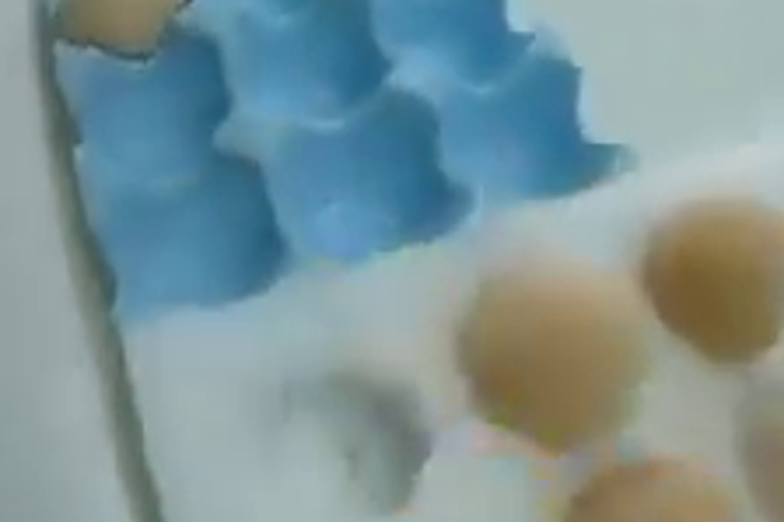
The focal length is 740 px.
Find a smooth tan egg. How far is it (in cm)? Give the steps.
Pixel: (551, 345)
Edges: (463, 313), (634, 385)
Span in pixels = sqrt((634 - 463)**2 + (385 - 313)**2) = 186 px
Physical span ~ 4.1 cm
Depth = focal length * physical span / span in pixels = 740 * 4.1 / 186 = 16.3 cm
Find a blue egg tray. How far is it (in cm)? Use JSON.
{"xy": [341, 99], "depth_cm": 20.8}
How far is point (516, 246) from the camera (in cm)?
17.5
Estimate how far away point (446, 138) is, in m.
0.196
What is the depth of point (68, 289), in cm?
20.3
